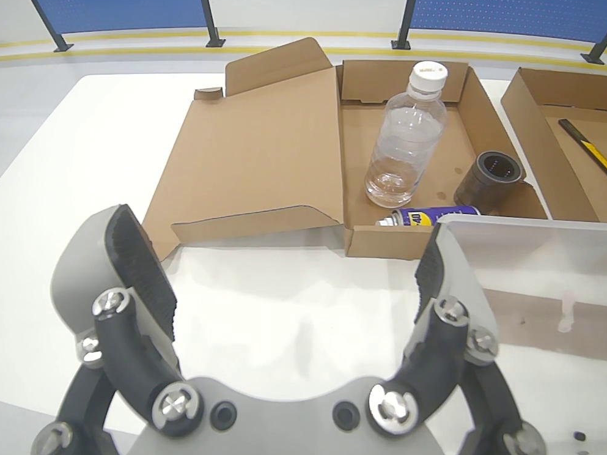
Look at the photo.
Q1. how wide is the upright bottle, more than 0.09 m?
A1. No.

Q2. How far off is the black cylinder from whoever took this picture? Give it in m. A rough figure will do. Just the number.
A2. 0.32

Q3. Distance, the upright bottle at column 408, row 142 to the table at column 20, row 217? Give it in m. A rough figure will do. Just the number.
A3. 0.55

